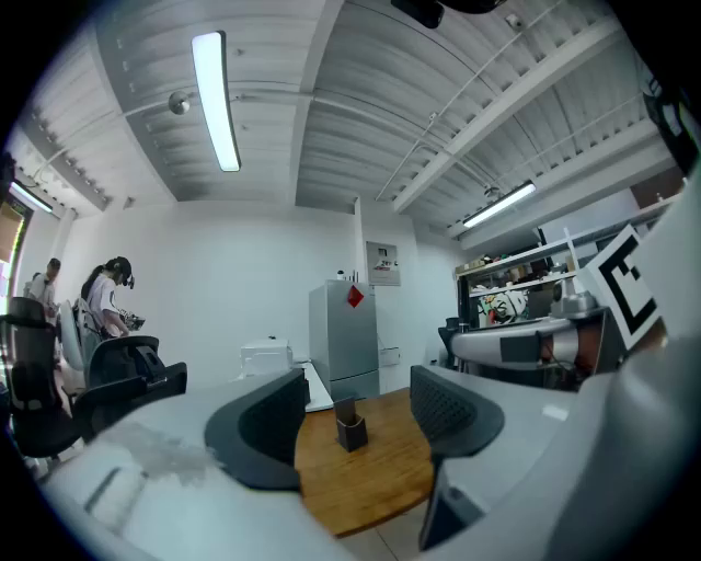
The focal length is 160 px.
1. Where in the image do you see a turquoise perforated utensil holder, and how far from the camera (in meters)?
not in this picture
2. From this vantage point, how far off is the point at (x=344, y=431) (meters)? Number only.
0.42
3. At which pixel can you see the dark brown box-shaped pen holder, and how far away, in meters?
(x=351, y=428), 0.42 m
